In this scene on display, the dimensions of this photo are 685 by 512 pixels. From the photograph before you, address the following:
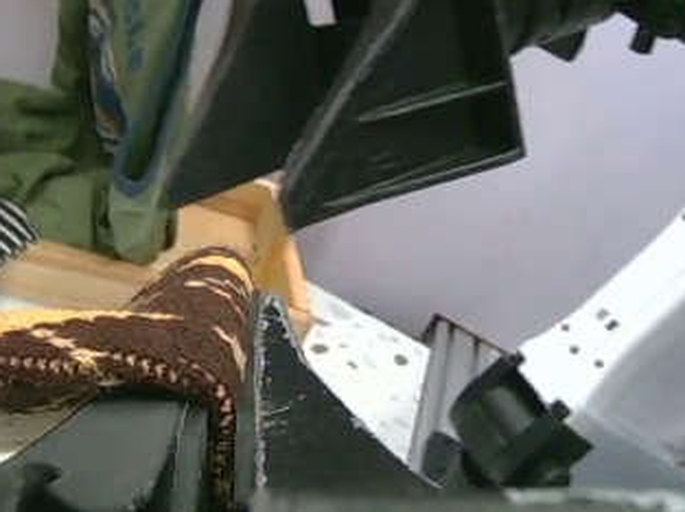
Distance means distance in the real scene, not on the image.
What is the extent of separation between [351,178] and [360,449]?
0.170m

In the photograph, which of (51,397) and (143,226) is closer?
(51,397)

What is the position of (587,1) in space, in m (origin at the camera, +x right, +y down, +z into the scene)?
(0.096, -0.100, 0.331)

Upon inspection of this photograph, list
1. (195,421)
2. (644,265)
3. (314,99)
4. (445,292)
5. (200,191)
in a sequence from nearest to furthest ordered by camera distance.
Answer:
1. (195,421)
2. (200,191)
3. (314,99)
4. (644,265)
5. (445,292)

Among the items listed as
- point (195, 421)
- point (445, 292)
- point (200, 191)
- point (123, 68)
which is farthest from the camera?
point (445, 292)

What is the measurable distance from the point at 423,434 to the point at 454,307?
0.653 ft

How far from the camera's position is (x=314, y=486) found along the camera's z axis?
3.5 centimetres

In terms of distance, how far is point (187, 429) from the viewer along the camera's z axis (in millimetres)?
86

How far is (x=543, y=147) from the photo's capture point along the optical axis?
2.772 feet

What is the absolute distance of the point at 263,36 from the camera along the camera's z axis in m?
0.308

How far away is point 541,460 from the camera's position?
0.586m

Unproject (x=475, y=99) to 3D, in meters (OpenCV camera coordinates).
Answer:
(0.041, -0.049, 0.264)

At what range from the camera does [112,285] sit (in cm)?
67.8

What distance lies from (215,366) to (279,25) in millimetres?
234

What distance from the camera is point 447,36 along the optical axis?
0.257 metres

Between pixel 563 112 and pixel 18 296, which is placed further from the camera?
pixel 563 112

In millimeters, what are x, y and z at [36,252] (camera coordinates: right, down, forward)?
(-237, -3, 648)

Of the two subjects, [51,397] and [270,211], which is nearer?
[51,397]

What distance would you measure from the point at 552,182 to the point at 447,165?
2.049 feet

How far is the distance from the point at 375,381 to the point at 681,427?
357mm

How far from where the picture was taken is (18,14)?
80.1 cm

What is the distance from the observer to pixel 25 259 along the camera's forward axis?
0.645m

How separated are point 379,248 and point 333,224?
5.5cm
